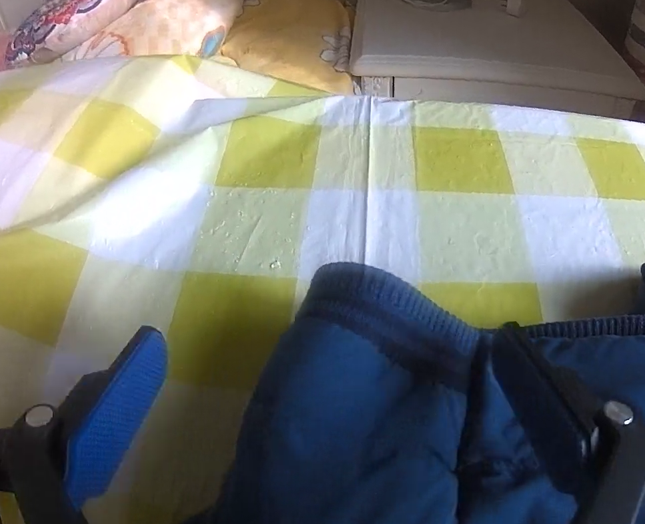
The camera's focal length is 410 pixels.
the floral pillow near <86, 0> to the point at <479, 30> dist:
69.4 centimetres
can see the white nightstand:
yes
camera range to the yellow pillow:
64.0 centimetres
